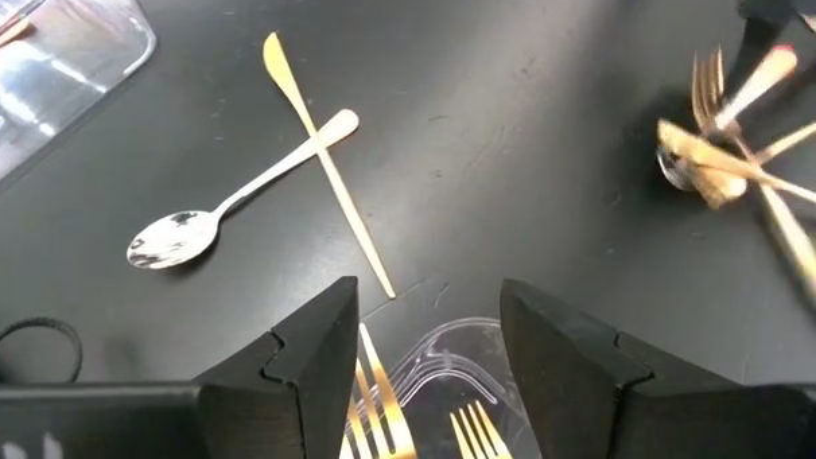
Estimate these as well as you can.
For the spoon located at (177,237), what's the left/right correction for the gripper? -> My estimate is 145 mm to the left.
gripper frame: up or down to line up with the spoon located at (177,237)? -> Go down.
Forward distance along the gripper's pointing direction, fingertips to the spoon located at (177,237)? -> Approx. 157 mm.
